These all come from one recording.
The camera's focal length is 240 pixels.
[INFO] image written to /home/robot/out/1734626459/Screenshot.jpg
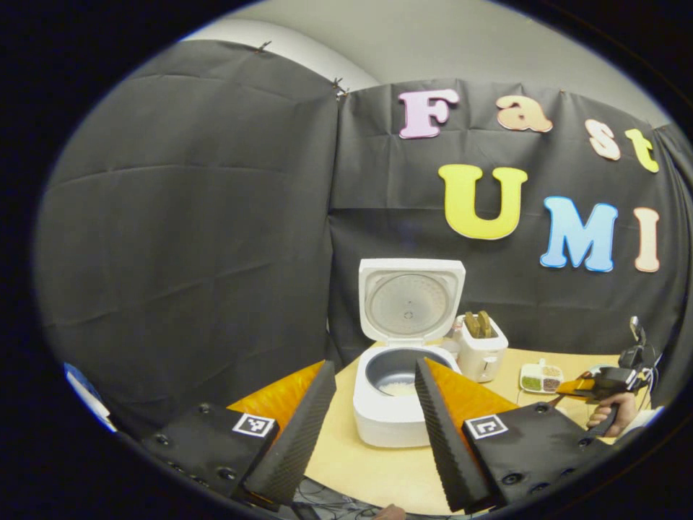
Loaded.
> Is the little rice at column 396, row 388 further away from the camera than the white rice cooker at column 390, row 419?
yes
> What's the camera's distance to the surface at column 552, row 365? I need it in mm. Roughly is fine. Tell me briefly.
It's 529 millimetres away.
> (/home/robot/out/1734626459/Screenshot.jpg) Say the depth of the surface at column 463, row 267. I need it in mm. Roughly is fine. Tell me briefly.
Depth: 520 millimetres.
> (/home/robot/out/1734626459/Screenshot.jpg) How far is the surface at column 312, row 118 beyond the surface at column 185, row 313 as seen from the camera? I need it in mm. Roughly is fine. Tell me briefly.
409 millimetres, approximately.
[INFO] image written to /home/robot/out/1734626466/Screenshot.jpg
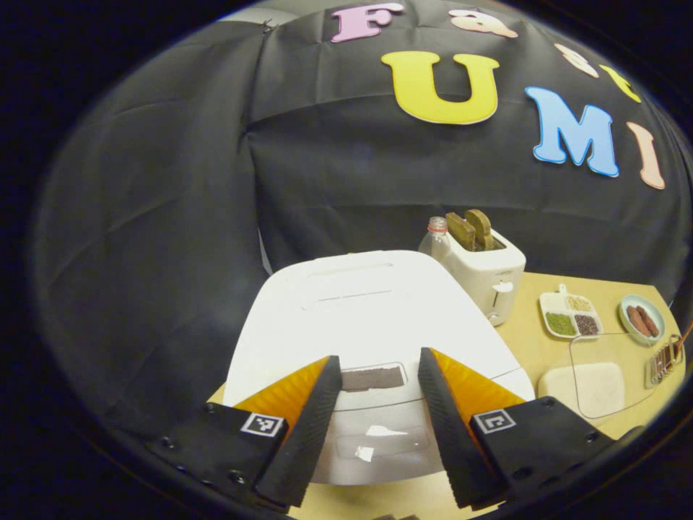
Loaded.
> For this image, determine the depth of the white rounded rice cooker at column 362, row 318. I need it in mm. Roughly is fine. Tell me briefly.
The depth is 216 millimetres.
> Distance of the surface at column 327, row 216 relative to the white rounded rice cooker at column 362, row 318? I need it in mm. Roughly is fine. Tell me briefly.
Around 640 millimetres, point to point.
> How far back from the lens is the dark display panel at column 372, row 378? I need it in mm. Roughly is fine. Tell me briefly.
Somewhere near 151 millimetres.
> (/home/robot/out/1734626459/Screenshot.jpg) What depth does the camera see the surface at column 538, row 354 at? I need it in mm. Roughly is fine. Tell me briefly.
I'd estimate 630 millimetres.
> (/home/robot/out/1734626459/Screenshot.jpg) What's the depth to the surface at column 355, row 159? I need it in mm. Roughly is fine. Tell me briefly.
Depth: 1134 millimetres.
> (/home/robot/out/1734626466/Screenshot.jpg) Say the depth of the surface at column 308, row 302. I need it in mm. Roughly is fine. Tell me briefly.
Around 250 millimetres.
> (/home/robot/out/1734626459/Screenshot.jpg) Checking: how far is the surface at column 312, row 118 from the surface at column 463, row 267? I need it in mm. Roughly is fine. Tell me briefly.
I'd say 1140 millimetres.
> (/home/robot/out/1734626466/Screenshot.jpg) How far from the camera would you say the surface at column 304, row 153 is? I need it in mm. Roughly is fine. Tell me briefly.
724 millimetres, roughly.
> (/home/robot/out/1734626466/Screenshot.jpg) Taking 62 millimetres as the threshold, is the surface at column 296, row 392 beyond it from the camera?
yes
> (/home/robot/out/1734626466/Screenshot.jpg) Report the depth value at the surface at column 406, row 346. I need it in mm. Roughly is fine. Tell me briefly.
It's roughly 175 millimetres from the lens.
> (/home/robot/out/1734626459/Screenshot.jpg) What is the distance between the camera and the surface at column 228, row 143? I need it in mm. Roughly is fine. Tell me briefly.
The surface at column 228, row 143 sits about 690 millimetres away.
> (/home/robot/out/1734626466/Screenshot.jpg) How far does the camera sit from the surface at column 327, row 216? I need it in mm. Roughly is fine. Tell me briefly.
Close to 804 millimetres.
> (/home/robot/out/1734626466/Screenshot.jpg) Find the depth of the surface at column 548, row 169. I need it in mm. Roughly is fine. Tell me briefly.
Around 445 millimetres.
